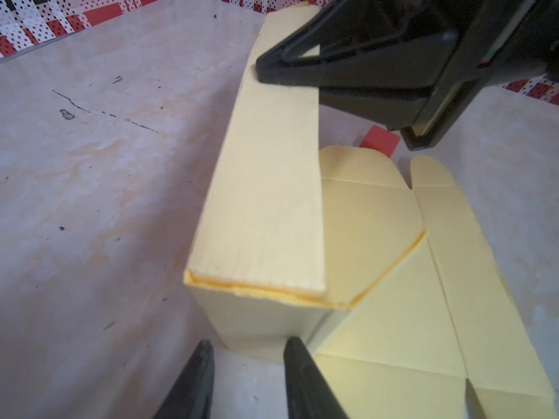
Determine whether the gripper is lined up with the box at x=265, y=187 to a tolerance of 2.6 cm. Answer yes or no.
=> No.
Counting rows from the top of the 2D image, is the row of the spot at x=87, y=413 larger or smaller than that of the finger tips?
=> Larger.
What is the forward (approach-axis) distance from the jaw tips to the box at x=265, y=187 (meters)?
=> Around 0.02 m.
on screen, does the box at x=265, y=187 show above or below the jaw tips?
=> Above.
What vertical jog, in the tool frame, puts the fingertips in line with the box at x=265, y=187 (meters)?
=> Up by 0.06 m.
